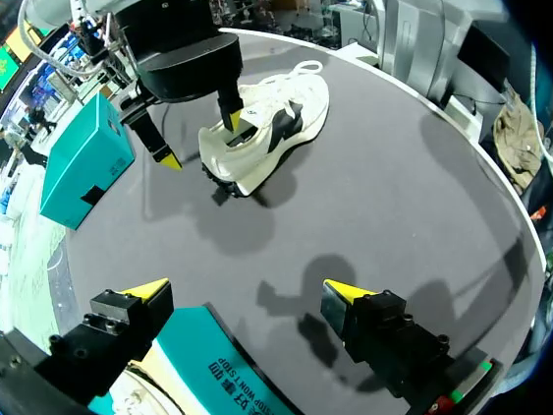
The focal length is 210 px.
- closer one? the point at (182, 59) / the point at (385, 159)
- the point at (182, 59)
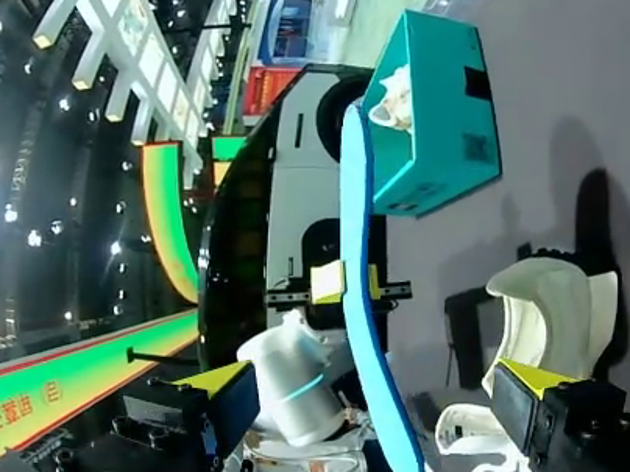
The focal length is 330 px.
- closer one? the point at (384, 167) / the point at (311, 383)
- the point at (311, 383)
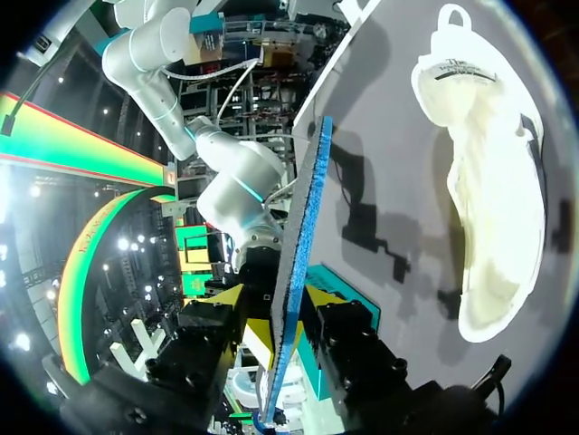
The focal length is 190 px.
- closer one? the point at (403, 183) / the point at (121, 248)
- the point at (403, 183)
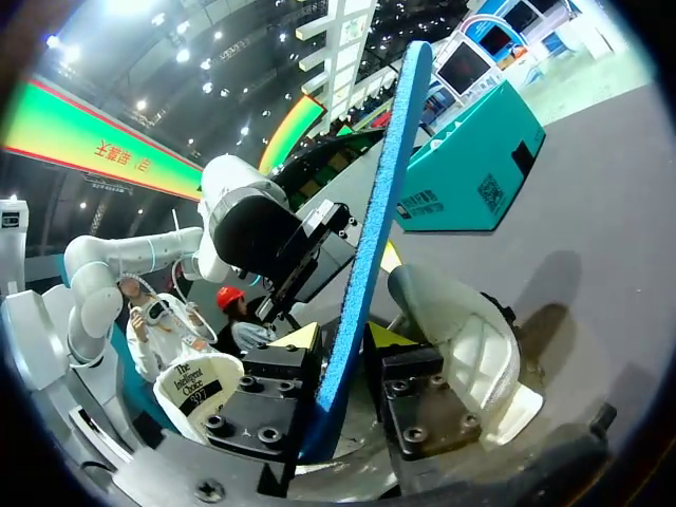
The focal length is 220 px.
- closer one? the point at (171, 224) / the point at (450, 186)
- the point at (450, 186)
